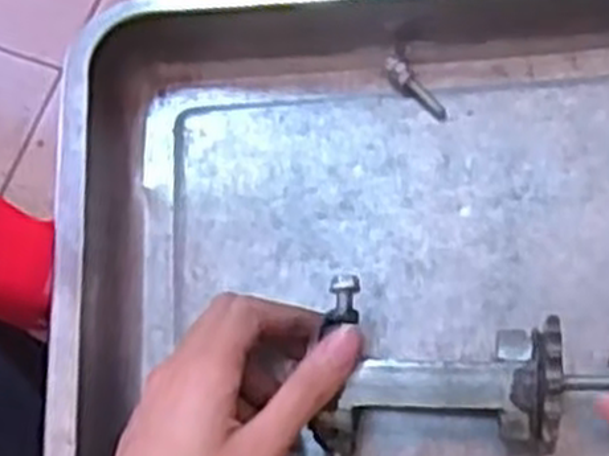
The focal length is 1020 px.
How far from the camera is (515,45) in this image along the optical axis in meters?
0.533

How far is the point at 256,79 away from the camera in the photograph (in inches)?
21.41

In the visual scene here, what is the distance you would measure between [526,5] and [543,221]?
11.6cm

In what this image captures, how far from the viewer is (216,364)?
1.382 ft

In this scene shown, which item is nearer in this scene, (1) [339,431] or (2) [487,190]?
(1) [339,431]

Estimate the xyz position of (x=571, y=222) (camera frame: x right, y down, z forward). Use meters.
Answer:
(0.132, -0.002, 0.494)

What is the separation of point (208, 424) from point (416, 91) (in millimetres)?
211

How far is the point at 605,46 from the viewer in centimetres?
52.2

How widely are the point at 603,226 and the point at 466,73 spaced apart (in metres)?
0.107

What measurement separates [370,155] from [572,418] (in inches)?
6.47

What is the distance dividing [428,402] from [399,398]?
0.50 inches

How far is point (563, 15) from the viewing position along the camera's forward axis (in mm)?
518

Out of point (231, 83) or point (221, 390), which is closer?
point (221, 390)

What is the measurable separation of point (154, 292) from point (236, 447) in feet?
0.414

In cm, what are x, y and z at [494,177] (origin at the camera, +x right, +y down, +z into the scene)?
(9.6, -2.5, 50.7)

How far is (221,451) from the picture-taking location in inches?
15.82

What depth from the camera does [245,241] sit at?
0.512 meters

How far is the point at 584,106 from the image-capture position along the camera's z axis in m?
0.513

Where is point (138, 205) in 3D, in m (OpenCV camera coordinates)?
(-0.082, -0.012, 0.520)

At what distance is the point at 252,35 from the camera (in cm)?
54.4
